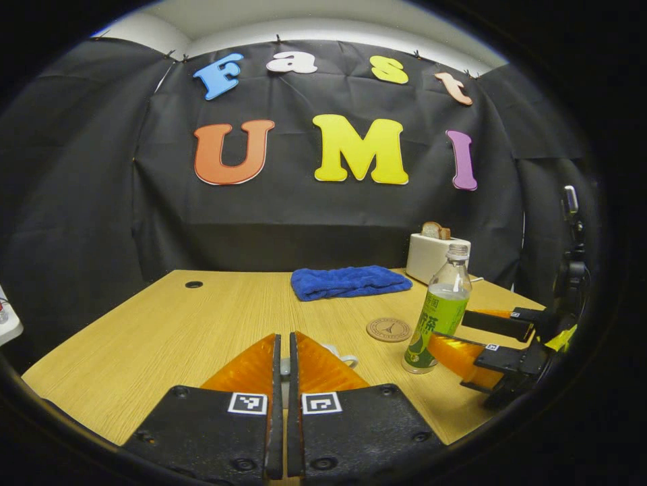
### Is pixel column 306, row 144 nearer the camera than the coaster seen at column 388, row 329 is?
No.

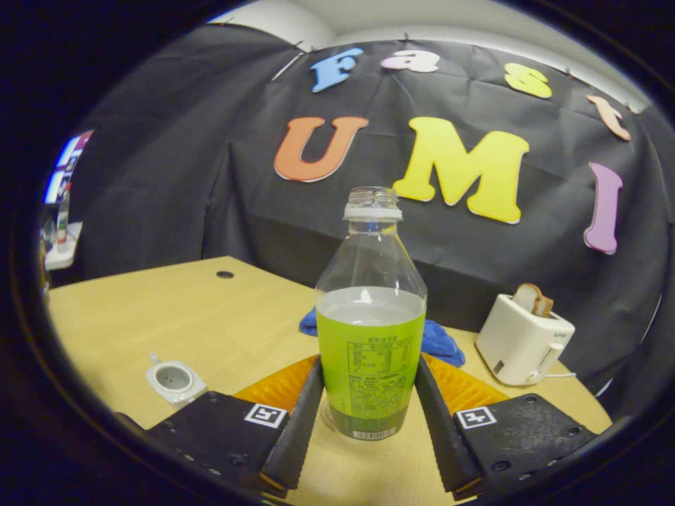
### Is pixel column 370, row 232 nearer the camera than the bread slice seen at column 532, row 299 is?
Yes.

